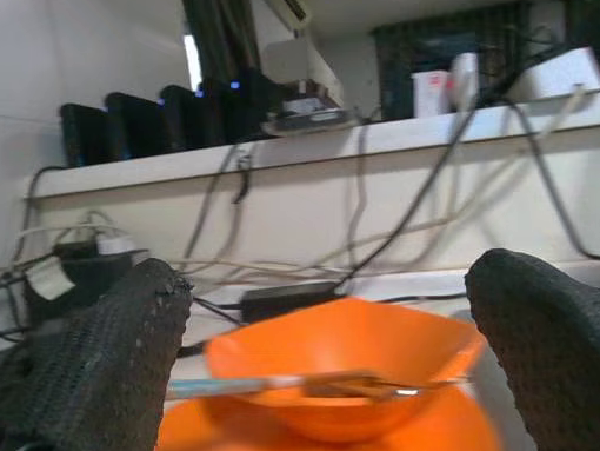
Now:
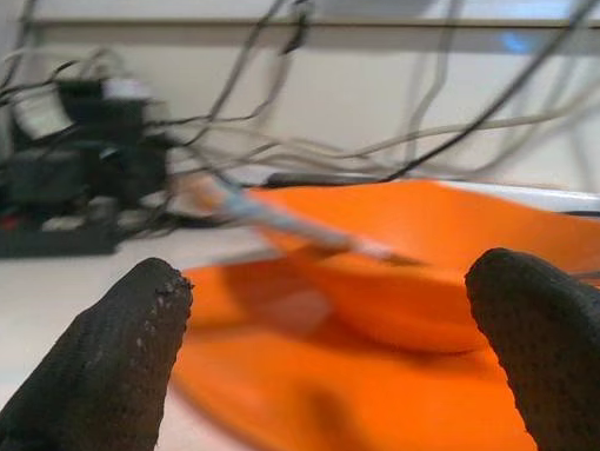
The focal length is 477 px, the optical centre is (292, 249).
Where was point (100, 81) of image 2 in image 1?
[95, 240]
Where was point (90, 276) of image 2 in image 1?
hidden
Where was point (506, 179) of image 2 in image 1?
[438, 265]
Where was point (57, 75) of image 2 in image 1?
[59, 242]
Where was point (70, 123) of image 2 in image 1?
[73, 284]
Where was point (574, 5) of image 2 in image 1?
[450, 132]
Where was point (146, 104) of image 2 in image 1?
[133, 252]
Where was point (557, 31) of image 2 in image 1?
[443, 149]
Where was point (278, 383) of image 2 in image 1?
out of view
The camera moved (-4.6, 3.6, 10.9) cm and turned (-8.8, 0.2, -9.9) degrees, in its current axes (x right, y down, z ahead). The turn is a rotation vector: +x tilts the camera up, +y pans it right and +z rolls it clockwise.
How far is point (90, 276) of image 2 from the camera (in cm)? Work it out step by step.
In image 1: hidden, so can't triangulate
Depth ≈ 33.4 cm
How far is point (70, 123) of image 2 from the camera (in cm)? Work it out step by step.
In image 1: (73, 284)
Lens distortion: small
Without the rotation = (73, 284) rotated by (8.8, -0.2, 9.9) degrees = (73, 172)
Shift in y = 172 - 123 = 49 px
Pixels from centre = 172 - 249 = -77 px
Depth = (focal length × move down - pixels from centre × move ahead) / shift = (477 × 3.6 - (-77) × 10.9) / 49 = (1717.2 - (-839.3)) / 49 = 2556.5 / 49 = 52.2 cm
